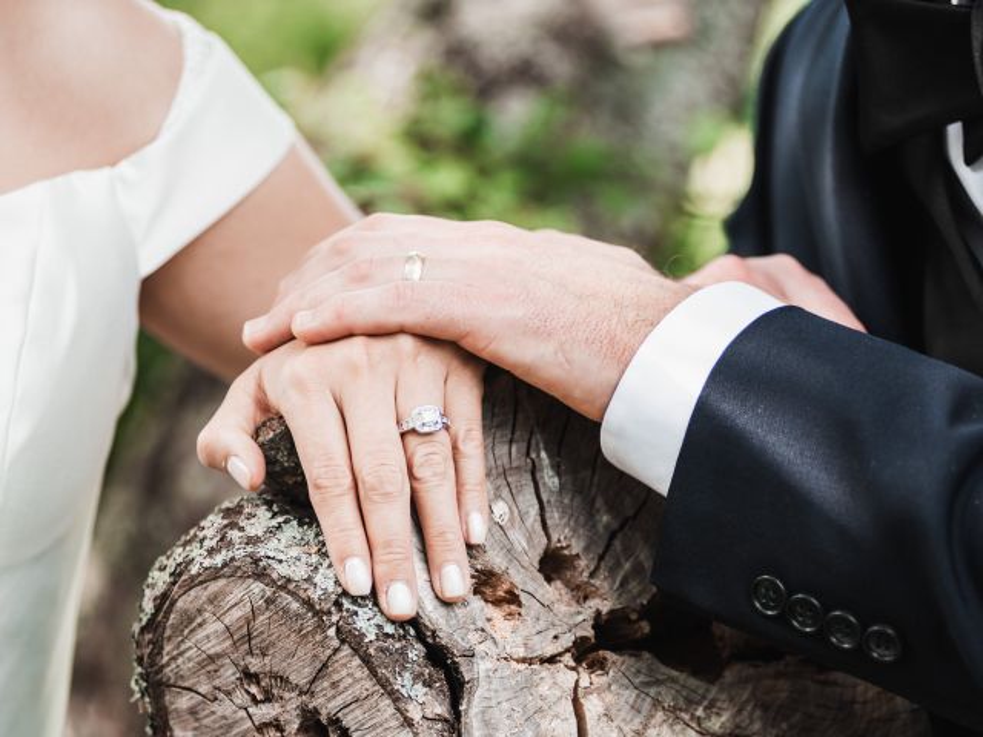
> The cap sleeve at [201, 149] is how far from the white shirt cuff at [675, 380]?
26.8 centimetres
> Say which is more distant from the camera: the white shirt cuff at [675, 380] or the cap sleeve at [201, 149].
the cap sleeve
